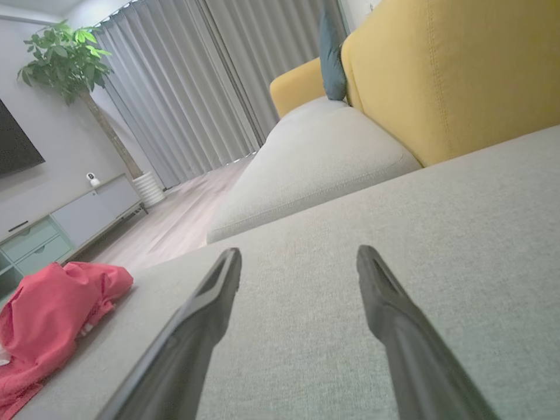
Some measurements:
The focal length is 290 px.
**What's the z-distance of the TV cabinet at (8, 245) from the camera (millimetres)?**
1926 millimetres

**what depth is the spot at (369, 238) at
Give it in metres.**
0.309 metres

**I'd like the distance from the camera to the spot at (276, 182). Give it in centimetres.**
75.9 centimetres

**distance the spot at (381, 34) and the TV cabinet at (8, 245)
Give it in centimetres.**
246.9 centimetres

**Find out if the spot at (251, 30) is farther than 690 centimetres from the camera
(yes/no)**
No

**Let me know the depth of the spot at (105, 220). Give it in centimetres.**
268.5 centimetres

